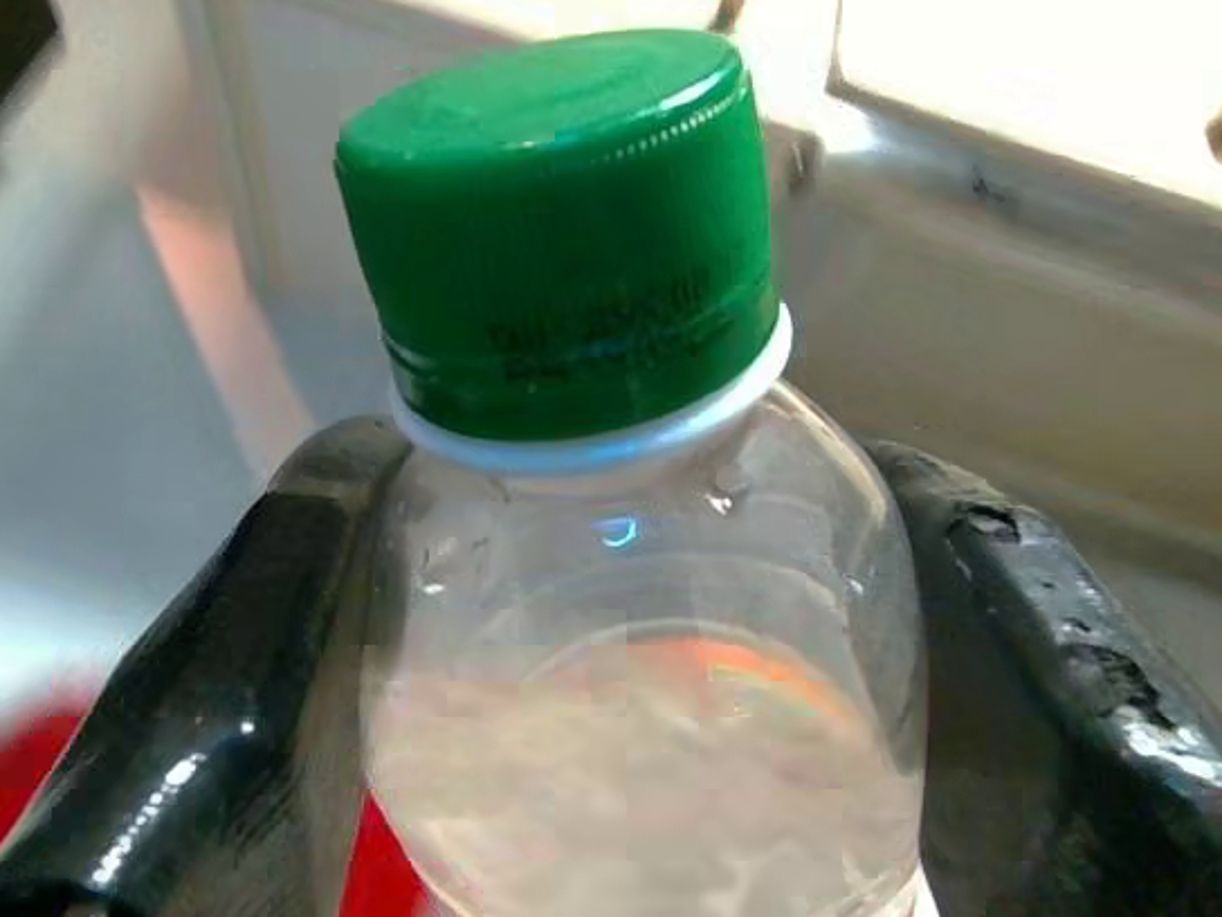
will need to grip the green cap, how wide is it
Roughly 2.9 cm.
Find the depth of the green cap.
Roughly 5.8 cm.
